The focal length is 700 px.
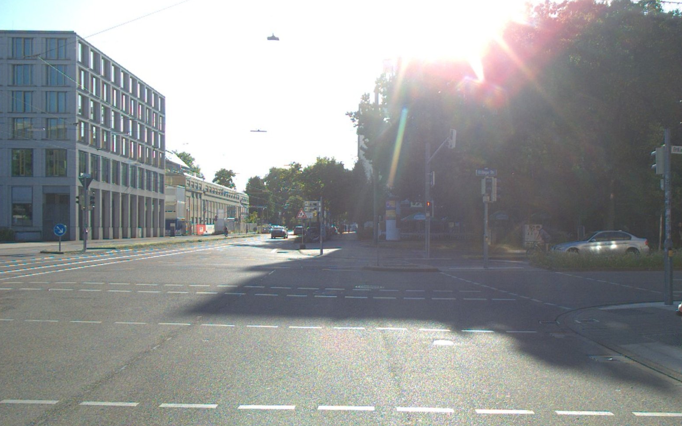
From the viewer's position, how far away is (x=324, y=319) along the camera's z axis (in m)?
12.4

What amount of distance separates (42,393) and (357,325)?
19.0 ft

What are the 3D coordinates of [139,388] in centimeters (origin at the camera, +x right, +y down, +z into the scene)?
(-196, 163, 692)

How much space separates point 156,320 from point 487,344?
5.47m

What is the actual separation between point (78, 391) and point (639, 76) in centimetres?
4325

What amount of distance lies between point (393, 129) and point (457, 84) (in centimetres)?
813

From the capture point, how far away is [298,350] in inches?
361

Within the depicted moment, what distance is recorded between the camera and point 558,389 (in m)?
7.05

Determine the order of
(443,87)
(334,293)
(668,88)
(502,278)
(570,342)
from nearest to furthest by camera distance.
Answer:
(570,342) → (334,293) → (502,278) → (443,87) → (668,88)

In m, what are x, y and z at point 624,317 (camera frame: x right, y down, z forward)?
(5.07, 1.78, 12.33)

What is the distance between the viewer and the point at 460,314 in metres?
13.3

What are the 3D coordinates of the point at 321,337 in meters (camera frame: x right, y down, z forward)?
(-0.28, 1.75, 10.34)

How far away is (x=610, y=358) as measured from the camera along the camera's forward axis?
9.03m

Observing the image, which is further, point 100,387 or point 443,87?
point 443,87

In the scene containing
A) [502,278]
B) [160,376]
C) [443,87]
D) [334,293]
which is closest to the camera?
[160,376]

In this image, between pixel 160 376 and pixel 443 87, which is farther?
pixel 443 87

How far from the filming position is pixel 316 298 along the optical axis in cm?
1585

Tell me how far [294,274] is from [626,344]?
14174mm

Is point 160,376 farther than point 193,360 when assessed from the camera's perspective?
No

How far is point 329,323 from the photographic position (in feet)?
38.4

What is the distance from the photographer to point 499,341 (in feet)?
33.4

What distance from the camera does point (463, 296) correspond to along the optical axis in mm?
16600

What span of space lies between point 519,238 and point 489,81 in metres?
11.0
